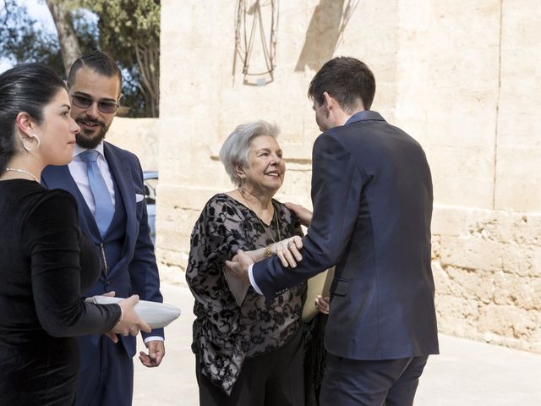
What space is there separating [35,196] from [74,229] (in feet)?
0.44

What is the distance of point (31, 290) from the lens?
2176mm

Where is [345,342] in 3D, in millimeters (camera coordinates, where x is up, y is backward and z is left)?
(-474, -2846, -255)

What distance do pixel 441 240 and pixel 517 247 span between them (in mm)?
723

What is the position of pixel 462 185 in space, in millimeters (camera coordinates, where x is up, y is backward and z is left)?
(147, -7066, -1628)

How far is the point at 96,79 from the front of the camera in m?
3.05

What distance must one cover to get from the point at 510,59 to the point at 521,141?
2.18 ft

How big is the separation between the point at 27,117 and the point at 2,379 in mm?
714

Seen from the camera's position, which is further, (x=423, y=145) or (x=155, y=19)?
(x=155, y=19)

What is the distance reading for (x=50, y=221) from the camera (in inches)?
84.7

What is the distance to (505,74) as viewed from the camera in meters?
6.70

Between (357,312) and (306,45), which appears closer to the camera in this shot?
(357,312)

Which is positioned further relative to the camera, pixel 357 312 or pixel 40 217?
pixel 357 312

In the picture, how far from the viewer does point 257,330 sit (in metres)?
3.46

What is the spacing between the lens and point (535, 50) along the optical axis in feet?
21.3

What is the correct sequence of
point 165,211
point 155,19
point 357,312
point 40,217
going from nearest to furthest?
point 40,217 → point 357,312 → point 165,211 → point 155,19

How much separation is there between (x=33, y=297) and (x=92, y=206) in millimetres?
847

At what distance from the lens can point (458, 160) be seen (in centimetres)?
710

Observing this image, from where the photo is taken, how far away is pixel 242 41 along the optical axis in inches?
365

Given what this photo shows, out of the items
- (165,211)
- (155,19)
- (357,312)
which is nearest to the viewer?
(357,312)

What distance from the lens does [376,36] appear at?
7.45 meters

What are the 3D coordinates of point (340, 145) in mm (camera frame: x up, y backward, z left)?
(198, -2848, -238)

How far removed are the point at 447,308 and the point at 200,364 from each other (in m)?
3.94
